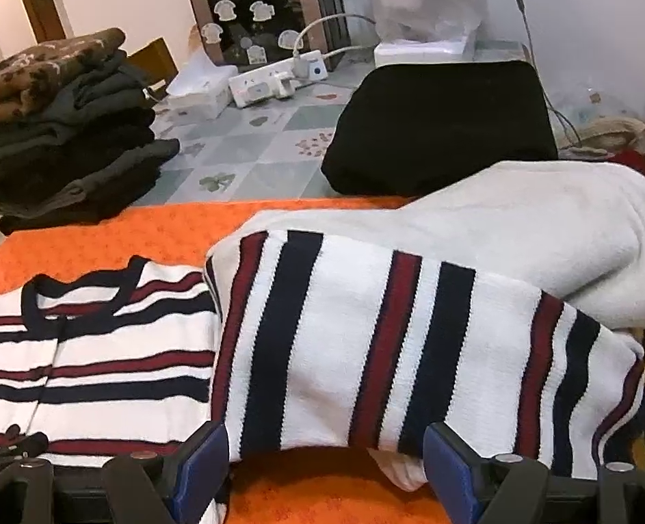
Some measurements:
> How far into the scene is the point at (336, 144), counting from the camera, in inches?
It's roughly 22.8 inches from the lens.
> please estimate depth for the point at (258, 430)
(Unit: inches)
Approximately 9.9 inches.
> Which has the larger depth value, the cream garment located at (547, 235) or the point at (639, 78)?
The point at (639, 78), I'd say.
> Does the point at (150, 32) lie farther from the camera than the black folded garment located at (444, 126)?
Yep
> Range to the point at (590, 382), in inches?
Somewhere near 10.0 inches.
